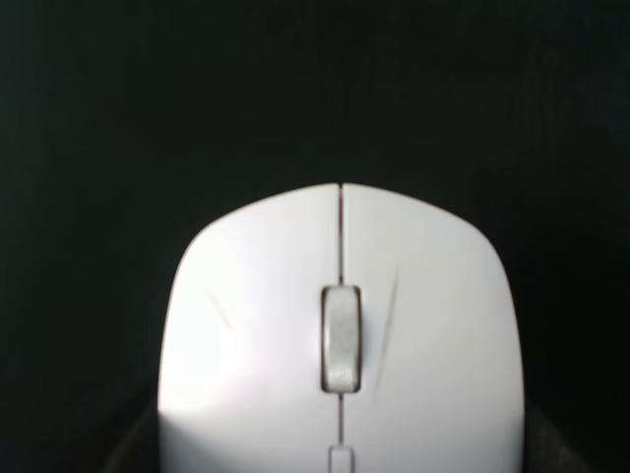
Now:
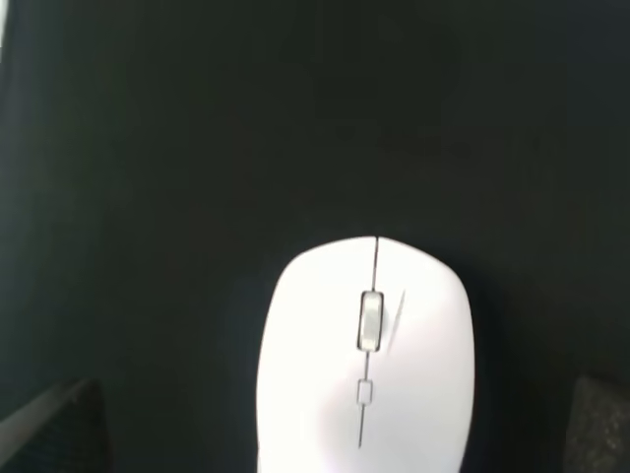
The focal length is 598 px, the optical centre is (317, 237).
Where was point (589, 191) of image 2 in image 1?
out of view
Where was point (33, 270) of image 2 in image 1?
out of view
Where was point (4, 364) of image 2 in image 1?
out of view
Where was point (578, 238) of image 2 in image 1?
out of view
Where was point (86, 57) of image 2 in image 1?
out of view
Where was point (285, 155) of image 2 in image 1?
[274, 71]
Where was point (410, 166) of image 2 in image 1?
[437, 78]
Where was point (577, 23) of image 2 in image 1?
out of view
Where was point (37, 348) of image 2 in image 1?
out of view
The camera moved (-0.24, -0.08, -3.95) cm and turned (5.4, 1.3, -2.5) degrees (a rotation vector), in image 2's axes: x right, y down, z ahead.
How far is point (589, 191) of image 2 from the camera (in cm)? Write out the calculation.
Same point in image 1: out of view, so can't triangulate
Depth by eye ≈ 18.8 cm
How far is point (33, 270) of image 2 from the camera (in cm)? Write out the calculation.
Same point in image 1: out of view, so can't triangulate
Depth by eye ≈ 19.6 cm
